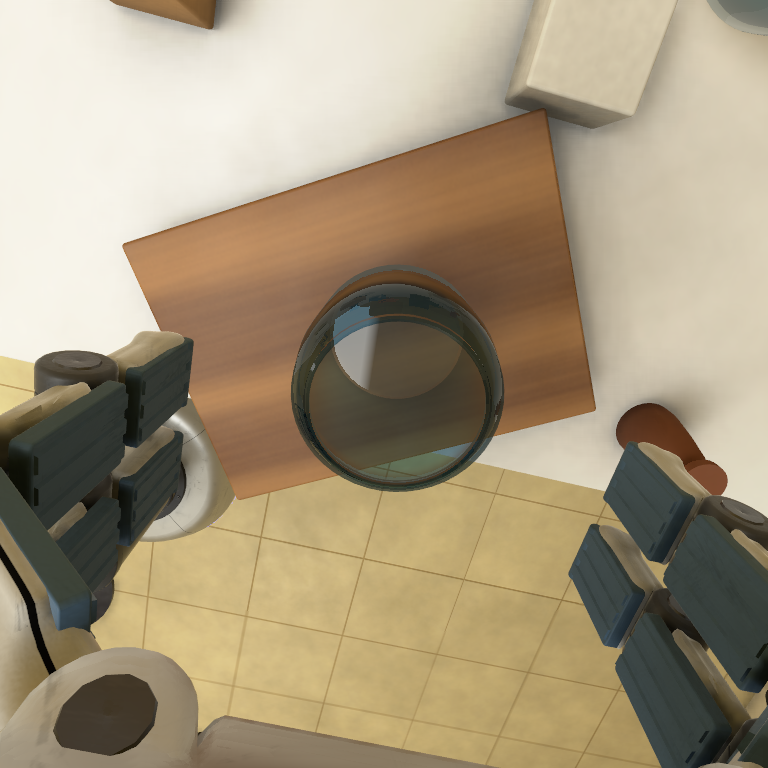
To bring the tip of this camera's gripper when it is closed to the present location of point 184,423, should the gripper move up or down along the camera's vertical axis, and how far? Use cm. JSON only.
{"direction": "down", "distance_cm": 4.7}

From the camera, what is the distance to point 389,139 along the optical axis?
0.272 meters

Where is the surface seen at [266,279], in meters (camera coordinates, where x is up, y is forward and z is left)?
(0.054, 0.268, 0.061)

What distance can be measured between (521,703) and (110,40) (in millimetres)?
1948

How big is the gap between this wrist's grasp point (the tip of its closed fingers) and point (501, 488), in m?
1.308

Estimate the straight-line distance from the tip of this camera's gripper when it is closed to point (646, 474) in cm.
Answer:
6.5

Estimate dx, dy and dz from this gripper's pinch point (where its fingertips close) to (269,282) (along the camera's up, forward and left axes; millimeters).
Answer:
(76, 121, 63)

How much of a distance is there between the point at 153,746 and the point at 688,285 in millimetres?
331

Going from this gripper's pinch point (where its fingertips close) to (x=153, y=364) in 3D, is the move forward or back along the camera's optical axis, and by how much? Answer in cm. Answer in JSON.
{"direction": "back", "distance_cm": 3.2}

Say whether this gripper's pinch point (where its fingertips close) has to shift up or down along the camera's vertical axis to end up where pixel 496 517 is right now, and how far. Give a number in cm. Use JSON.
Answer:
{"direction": "down", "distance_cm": 34.7}

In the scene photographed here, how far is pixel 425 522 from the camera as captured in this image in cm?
143.3

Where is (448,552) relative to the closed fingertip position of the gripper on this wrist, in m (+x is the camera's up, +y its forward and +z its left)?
(-0.459, 1.320, -0.181)

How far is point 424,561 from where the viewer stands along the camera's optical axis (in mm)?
1479

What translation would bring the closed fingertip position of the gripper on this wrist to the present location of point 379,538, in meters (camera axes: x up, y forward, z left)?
(-0.415, 1.308, 0.016)

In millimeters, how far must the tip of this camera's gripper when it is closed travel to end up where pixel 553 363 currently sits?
164

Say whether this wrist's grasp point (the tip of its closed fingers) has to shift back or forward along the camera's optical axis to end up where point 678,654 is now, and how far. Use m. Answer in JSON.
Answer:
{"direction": "back", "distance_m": 0.038}

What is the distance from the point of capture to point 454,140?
9.57 inches

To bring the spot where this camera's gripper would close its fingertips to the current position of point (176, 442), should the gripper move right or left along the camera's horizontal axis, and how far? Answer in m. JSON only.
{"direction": "left", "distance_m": 0.060}

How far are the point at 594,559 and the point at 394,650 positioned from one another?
5.417ft

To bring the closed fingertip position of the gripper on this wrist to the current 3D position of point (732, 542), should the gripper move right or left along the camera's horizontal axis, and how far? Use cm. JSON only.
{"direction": "right", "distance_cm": 6.6}
